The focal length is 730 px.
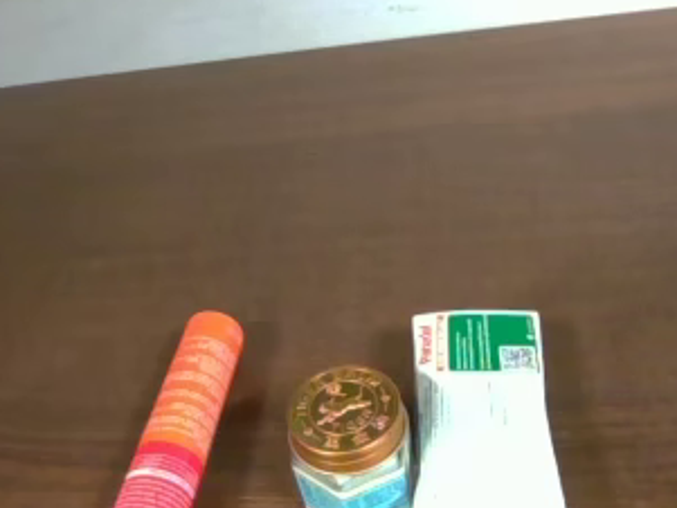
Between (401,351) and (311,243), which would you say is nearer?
(401,351)

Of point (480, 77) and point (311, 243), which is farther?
point (480, 77)

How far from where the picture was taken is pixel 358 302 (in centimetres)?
36.0

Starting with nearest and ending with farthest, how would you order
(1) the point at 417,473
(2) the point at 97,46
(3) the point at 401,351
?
(1) the point at 417,473, (3) the point at 401,351, (2) the point at 97,46

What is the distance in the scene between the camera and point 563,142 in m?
0.444

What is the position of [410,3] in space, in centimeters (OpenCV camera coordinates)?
(5.7, -19.8, 58.4)

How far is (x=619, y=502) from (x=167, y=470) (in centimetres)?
16.2

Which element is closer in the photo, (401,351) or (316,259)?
(401,351)

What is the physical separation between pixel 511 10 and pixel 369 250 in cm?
29.2

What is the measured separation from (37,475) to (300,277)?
0.156 meters

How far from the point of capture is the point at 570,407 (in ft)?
0.952

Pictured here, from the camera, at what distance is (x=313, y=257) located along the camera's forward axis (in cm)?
39.5

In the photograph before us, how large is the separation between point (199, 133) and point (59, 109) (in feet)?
0.518

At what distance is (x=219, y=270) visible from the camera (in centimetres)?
39.8

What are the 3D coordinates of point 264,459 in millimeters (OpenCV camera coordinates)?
(-30, 84, 294)

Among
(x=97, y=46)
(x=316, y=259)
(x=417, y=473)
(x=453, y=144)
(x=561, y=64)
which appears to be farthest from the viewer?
(x=97, y=46)

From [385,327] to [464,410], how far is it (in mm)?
88

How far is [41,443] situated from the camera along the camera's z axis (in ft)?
1.048

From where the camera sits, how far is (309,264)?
0.391 metres

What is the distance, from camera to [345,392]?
248 mm

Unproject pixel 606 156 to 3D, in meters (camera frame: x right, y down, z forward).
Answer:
(0.155, -0.056, 0.426)

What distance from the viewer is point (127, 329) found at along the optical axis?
0.372 metres

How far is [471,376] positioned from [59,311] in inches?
9.25
